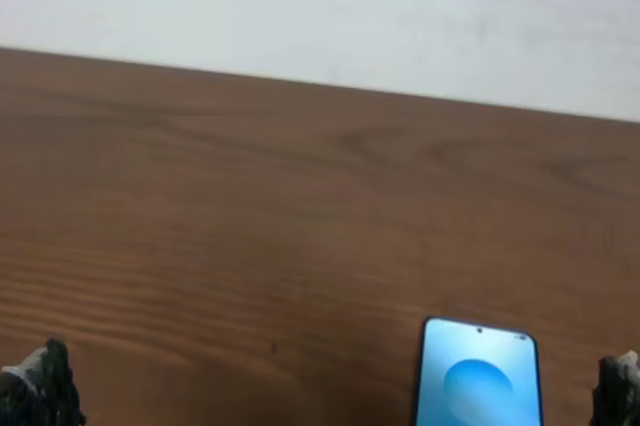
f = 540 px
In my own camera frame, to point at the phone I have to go down.
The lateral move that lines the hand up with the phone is 8 centimetres to the right.
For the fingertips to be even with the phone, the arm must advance 15 centimetres.
